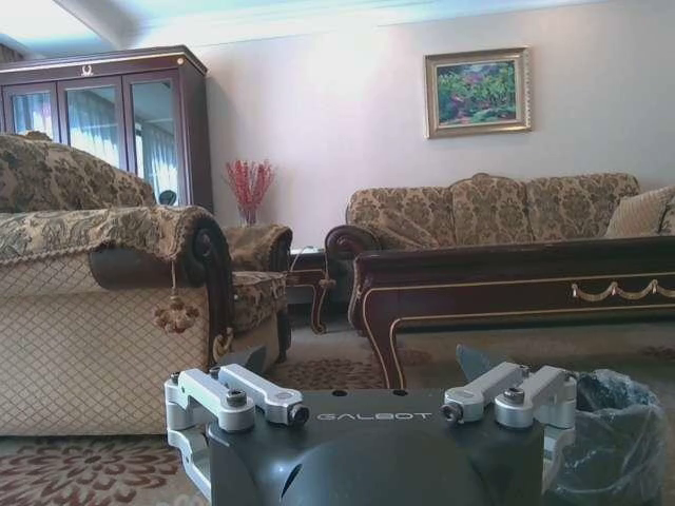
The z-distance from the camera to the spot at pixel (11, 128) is 3.04 meters.
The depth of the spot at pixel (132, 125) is 3.08 meters.
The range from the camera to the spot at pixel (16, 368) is 1.14 meters.
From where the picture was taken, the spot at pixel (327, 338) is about 2.42 meters away.
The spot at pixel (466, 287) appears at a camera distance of 1.21 meters.
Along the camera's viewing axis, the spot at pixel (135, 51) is 2.98 meters out.
